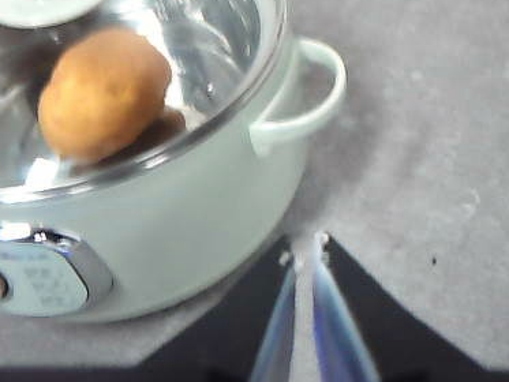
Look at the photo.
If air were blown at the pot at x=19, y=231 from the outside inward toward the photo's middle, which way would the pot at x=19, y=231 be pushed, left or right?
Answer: right
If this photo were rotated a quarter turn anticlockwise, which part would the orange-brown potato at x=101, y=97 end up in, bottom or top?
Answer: bottom
